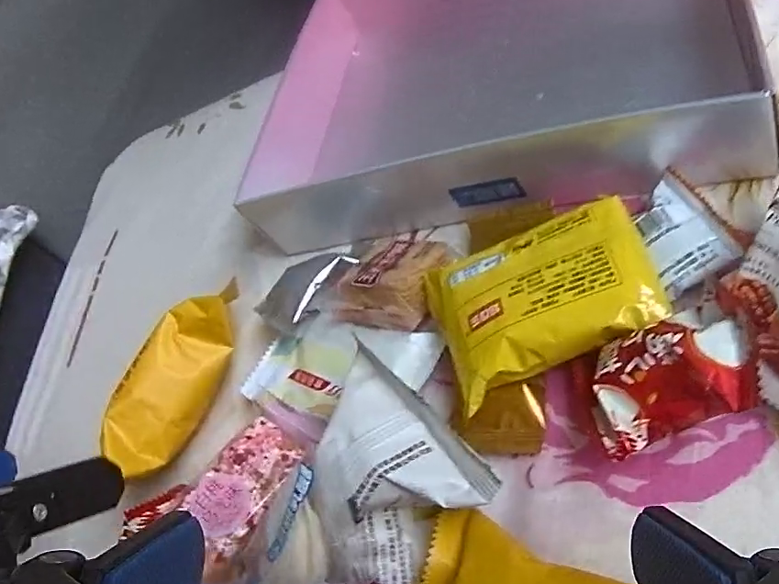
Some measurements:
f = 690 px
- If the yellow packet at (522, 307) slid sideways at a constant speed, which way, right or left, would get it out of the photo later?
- left
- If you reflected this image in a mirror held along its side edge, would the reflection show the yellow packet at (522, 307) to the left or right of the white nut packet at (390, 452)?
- left
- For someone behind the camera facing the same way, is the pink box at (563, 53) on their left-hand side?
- no
